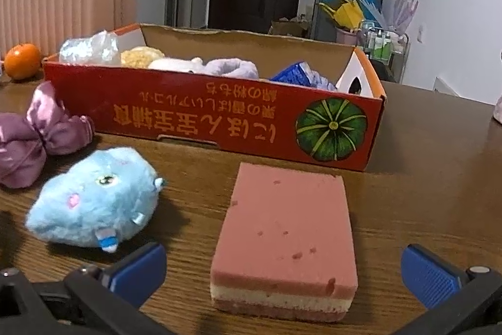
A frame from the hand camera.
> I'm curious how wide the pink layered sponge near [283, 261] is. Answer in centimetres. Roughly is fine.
7 centimetres
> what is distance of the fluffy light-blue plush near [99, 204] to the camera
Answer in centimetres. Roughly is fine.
18 centimetres
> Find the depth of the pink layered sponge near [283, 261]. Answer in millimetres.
169 millimetres
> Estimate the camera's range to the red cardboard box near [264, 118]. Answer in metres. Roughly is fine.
0.30 metres
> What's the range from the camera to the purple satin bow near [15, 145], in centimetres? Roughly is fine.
22 centimetres
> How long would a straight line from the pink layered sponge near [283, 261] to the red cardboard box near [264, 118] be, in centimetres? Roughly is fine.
15 centimetres
